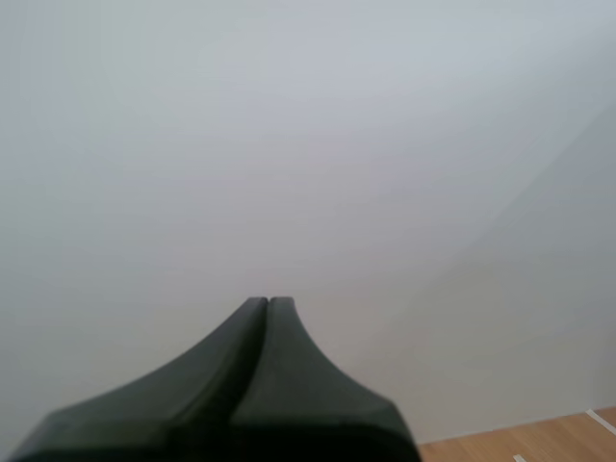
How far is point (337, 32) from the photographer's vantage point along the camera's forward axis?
49.6 cm

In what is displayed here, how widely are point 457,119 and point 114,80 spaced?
462 millimetres

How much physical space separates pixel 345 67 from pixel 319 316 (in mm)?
350

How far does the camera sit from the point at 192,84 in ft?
1.584

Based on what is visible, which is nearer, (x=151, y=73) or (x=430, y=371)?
(x=151, y=73)

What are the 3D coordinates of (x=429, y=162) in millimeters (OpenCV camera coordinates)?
(164, -97, 534)

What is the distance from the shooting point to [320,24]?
0.491 metres

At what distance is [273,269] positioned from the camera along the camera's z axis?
0.531 metres

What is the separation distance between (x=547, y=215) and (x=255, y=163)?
0.440 m

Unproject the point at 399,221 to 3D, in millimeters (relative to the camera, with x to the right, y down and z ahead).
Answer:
(123, -12, 540)

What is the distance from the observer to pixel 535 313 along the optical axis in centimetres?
57.9

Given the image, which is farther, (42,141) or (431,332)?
(431,332)

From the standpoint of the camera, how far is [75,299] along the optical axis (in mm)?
507

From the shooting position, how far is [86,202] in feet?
1.605

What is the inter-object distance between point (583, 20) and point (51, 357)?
2.922ft

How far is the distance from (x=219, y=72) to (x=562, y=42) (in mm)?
486

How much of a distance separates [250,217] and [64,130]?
260 mm

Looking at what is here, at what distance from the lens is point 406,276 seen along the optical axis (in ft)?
1.811

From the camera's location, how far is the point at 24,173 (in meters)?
0.475

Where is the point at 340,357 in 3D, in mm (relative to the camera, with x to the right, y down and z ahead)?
(38, 190, 557)
